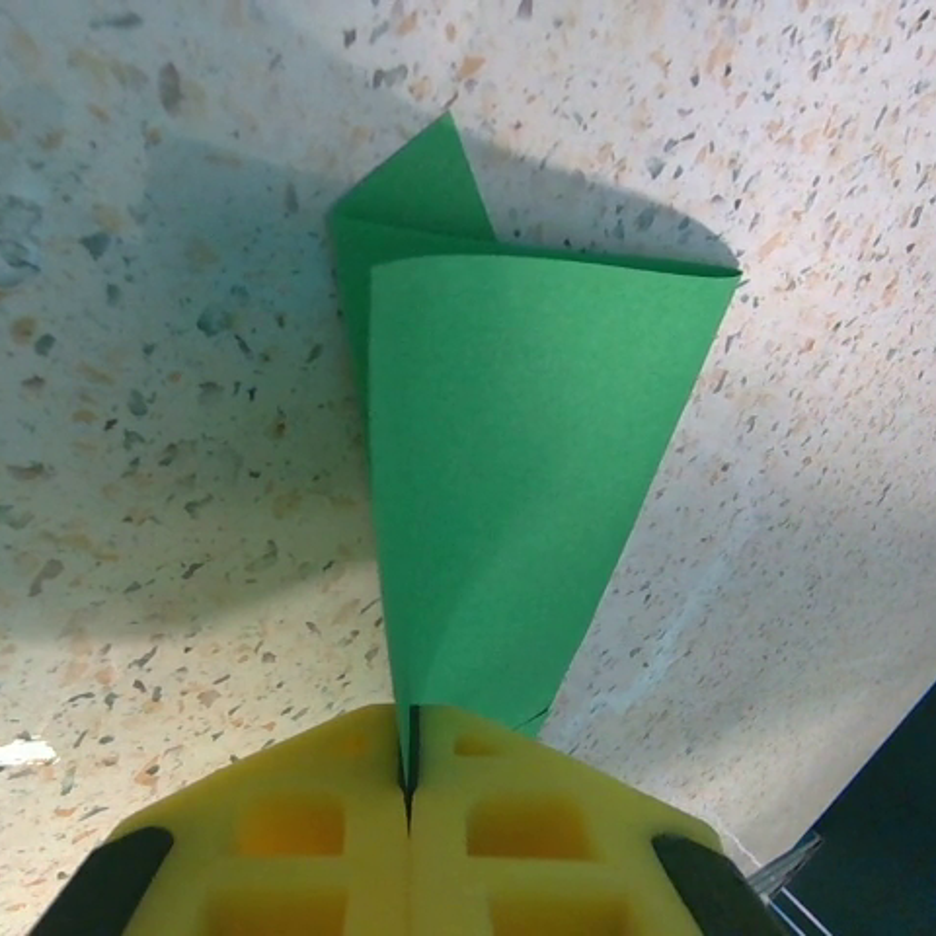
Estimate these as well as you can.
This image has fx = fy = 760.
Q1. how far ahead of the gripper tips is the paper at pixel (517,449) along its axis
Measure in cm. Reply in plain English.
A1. The approach-axis offset between the TCP and the paper at pixel (517,449) is 3.4 centimetres.

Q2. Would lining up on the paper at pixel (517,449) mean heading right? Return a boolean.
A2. True

